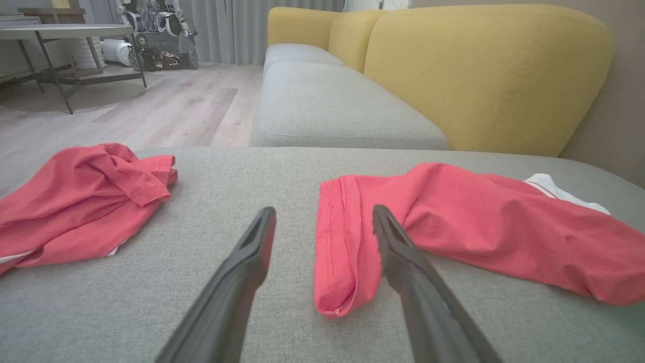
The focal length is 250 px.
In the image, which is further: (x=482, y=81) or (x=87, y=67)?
(x=87, y=67)

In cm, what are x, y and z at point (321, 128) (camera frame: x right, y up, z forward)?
(-0.3, 16.4, 63.4)

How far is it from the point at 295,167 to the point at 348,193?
0.391ft

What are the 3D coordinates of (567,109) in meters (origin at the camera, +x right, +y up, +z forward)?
(0.633, 0.216, 0.608)

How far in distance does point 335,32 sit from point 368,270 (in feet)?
8.34

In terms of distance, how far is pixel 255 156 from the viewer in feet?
1.38

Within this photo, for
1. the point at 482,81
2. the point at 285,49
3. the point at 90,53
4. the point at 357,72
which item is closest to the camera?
the point at 482,81

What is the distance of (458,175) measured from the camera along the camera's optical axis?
315mm

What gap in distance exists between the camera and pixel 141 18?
2.63 metres

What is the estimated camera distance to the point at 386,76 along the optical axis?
47.71 inches

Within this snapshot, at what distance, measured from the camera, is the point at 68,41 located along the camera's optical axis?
2.18 meters

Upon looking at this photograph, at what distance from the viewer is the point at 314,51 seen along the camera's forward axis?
2056 mm

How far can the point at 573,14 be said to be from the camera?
52.0 cm

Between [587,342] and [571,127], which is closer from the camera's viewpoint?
[587,342]

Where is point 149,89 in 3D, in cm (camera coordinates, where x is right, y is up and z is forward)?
(-143.4, 85.1, 198.9)

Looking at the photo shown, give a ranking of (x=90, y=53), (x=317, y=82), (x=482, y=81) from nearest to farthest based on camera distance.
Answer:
(x=482, y=81)
(x=317, y=82)
(x=90, y=53)

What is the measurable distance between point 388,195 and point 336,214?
0.206ft

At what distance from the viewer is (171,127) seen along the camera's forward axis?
139.5 centimetres

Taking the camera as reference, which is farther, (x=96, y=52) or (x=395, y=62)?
(x=96, y=52)

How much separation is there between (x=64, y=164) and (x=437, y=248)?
388mm

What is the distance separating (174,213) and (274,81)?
87.5 centimetres

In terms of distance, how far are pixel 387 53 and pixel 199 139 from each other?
106.6 cm

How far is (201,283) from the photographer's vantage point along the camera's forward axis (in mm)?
212
